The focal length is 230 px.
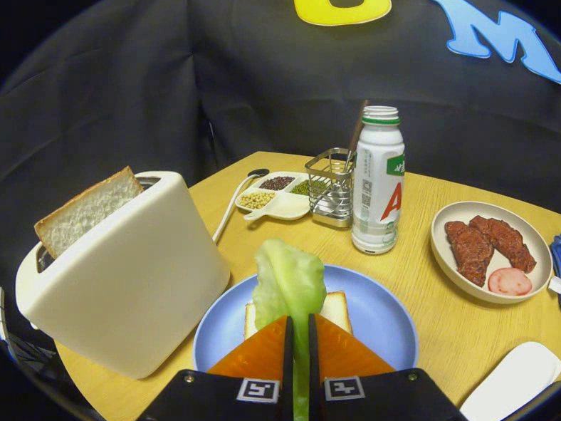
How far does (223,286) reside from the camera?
0.253 m

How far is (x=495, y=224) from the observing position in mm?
240

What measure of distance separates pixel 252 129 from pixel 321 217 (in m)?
0.516

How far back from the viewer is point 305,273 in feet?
0.504

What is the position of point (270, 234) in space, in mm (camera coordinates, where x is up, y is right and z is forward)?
(-43, -16, 365)

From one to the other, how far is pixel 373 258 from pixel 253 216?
205 millimetres

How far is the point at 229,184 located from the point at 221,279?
14.29 inches

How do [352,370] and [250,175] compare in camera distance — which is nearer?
[352,370]

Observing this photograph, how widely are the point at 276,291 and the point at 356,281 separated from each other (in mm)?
106

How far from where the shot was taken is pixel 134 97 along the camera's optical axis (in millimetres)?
561

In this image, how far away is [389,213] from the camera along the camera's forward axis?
25.2 cm

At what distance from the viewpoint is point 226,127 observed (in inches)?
30.62

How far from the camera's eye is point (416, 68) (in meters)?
0.352

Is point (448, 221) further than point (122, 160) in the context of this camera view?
No

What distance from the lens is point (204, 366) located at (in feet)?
0.494

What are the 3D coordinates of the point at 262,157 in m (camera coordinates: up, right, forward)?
(0.198, -0.061, 0.726)

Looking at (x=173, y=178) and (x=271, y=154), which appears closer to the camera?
(x=173, y=178)

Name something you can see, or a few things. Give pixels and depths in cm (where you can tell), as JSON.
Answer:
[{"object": "bread slice", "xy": [86, 210]}, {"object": "white tray", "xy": [510, 384]}, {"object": "toaster", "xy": [125, 273], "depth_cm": 14.6}, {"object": "booth wall", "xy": [282, 80], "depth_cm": 55.6}, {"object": "blue plate", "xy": [381, 316], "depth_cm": 18.3}, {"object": "table", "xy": [410, 273], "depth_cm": 24.3}]
